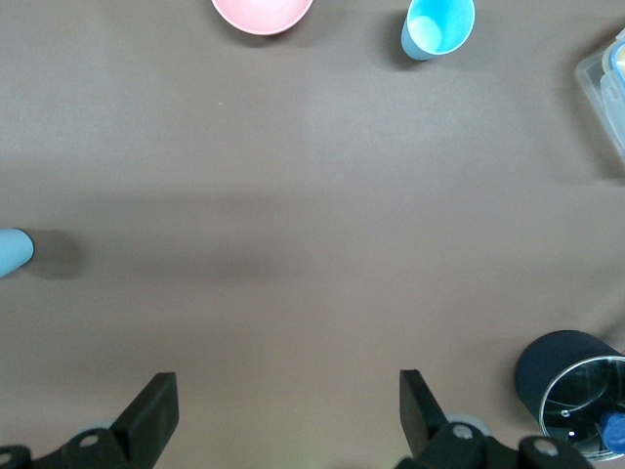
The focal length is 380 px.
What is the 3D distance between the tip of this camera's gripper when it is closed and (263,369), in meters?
0.49

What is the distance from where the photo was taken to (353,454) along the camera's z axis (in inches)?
26.11

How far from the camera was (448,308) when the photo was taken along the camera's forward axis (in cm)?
59.2

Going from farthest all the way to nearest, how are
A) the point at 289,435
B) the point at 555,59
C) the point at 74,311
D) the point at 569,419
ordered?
the point at 289,435 → the point at 74,311 → the point at 569,419 → the point at 555,59

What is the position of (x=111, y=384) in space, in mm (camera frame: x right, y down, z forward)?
(-346, 253, 637)

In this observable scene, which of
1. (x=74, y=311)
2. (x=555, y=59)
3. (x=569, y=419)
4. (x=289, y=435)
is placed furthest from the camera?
(x=289, y=435)

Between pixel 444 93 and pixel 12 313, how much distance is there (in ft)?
2.44

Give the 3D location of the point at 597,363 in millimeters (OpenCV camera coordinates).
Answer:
(406, 184, 538)

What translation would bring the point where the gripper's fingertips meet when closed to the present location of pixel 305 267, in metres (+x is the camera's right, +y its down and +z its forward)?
(-0.004, -0.012, 0.416)

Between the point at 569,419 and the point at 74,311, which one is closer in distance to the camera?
the point at 569,419

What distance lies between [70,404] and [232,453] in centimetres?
29.4

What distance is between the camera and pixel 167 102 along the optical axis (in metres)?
0.52

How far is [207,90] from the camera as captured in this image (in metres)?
0.52

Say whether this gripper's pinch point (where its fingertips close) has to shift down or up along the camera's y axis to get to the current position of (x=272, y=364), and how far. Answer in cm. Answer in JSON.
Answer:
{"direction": "down", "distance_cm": 15.3}

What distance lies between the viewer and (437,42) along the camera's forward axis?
19.45 inches

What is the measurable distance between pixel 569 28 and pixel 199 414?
2.637ft

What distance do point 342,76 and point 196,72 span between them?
0.20 m

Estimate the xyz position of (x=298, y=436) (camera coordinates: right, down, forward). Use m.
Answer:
(-0.029, 0.349, 0.655)

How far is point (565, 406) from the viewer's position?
21.58 inches

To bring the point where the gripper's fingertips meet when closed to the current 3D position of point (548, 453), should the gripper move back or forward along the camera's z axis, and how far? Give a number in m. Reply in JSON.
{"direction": "back", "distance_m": 0.072}

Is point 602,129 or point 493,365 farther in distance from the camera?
point 493,365

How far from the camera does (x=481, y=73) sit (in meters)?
0.51

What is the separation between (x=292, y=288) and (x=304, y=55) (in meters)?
0.34

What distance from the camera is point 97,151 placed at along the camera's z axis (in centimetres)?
54.2

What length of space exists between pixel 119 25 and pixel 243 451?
697mm

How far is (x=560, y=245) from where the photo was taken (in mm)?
564

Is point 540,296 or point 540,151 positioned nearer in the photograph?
point 540,151
